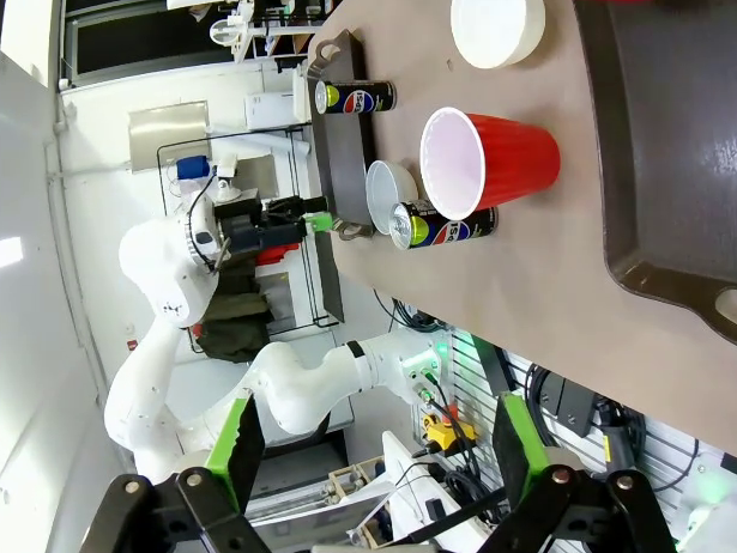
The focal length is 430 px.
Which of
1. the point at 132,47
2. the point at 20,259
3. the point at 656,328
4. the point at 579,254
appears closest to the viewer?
the point at 656,328

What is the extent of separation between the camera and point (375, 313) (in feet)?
11.154

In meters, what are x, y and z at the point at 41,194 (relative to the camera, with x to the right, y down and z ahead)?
(-2.848, -0.728, 2.983)

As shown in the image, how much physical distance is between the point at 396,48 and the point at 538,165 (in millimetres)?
359

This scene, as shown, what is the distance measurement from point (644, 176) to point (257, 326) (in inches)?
168.78

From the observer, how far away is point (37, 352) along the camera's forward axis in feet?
8.636

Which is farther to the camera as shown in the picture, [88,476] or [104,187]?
[104,187]

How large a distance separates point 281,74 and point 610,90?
4.296 metres

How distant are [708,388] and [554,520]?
0.976 feet

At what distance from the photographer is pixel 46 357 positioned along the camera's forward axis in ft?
9.015

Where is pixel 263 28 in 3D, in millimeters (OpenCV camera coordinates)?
(-710, -1683, 2551)

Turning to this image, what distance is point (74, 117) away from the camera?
3360 millimetres

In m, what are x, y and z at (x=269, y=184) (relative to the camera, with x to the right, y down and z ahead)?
(-0.987, -0.913, 4.184)

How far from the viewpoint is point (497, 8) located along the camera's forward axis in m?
0.333

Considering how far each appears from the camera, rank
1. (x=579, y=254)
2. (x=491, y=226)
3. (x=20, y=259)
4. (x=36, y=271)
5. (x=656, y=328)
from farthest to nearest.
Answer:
(x=36, y=271)
(x=20, y=259)
(x=491, y=226)
(x=579, y=254)
(x=656, y=328)

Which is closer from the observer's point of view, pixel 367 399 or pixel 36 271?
pixel 36 271

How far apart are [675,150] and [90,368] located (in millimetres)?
4559

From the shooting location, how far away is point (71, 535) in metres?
2.319

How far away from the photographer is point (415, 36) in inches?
21.48

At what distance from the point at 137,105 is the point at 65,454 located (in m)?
3.210

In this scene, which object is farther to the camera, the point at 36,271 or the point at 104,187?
the point at 104,187

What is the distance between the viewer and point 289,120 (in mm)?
4093

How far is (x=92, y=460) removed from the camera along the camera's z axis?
3.146 metres
